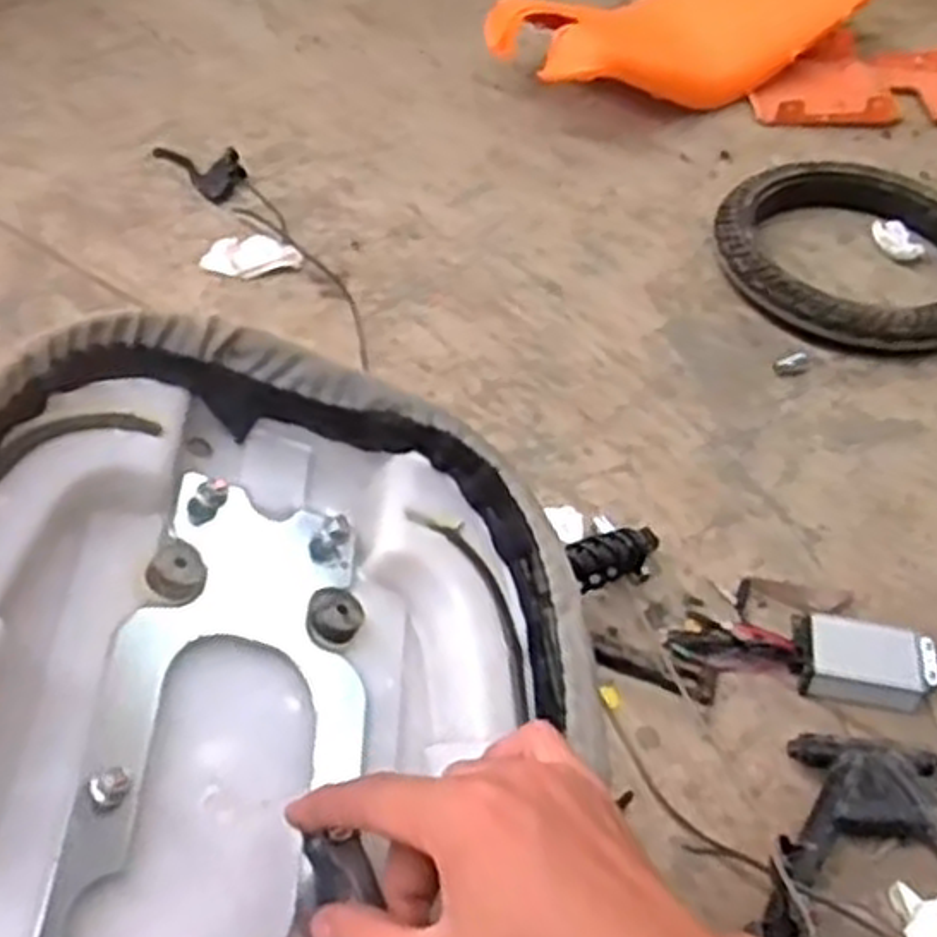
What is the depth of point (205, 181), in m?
1.51
